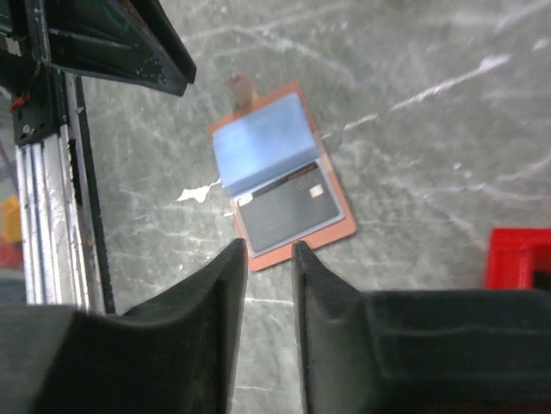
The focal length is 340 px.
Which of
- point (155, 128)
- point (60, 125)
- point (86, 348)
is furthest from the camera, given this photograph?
point (60, 125)

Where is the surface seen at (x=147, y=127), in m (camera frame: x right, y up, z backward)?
(-0.154, 0.089, -0.387)

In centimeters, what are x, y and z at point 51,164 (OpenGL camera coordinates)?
(-29.4, 5.1, -42.7)

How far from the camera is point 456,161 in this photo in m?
0.276

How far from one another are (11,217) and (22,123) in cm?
12.5

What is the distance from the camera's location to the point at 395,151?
293mm

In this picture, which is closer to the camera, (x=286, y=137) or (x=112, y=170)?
(x=286, y=137)

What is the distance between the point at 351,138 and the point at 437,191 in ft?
0.286

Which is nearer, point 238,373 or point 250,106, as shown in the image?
point 238,373

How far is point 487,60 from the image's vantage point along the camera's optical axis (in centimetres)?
28.1

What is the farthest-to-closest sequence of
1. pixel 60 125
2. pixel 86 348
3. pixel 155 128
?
pixel 60 125 → pixel 155 128 → pixel 86 348

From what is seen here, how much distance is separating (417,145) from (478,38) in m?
0.106

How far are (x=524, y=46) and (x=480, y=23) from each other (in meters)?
0.040

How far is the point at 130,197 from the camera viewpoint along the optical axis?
0.378 m

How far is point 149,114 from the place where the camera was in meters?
0.390

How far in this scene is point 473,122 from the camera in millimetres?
277

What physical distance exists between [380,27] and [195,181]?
0.773 ft

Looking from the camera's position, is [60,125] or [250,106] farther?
[60,125]

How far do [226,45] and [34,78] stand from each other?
280 millimetres

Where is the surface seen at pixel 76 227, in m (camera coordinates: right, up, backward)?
(-0.243, -0.027, -0.397)

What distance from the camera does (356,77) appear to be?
0.316m

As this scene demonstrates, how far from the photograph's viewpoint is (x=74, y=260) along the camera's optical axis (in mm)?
387

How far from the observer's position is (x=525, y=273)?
21.2 cm
